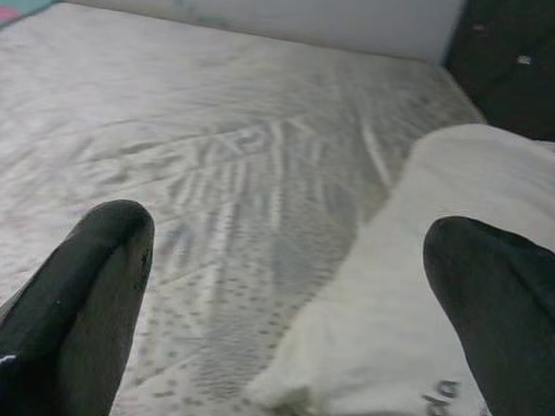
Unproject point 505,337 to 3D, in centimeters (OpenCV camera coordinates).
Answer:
(3.9, 2.2, 7.7)

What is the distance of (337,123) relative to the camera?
95.0 cm

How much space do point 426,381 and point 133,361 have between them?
0.272 m

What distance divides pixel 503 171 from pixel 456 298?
530 millimetres

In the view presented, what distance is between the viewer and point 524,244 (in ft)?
0.266

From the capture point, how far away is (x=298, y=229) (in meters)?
0.646

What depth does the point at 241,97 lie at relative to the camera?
3.175ft

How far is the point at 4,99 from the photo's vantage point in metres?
0.789

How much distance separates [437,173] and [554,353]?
1.831 feet

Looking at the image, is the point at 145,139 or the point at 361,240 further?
the point at 145,139

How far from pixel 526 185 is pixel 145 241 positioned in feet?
1.773

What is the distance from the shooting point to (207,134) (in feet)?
2.677

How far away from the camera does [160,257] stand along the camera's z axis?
55.3 cm

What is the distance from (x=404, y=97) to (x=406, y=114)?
97 mm

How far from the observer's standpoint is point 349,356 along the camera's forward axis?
14.94 inches

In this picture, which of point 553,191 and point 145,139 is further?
point 145,139

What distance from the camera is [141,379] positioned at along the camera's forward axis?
424 millimetres

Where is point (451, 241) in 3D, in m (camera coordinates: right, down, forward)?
(0.036, 0.007, 0.094)

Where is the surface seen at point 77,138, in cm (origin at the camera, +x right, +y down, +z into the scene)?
(-33.3, -11.5, 73.1)

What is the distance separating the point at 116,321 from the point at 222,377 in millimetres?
391

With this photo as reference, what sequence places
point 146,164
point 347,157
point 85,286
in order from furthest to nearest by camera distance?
point 347,157 → point 146,164 → point 85,286

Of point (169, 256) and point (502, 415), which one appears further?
point (169, 256)

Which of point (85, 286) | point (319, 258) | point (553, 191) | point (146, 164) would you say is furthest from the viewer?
point (146, 164)
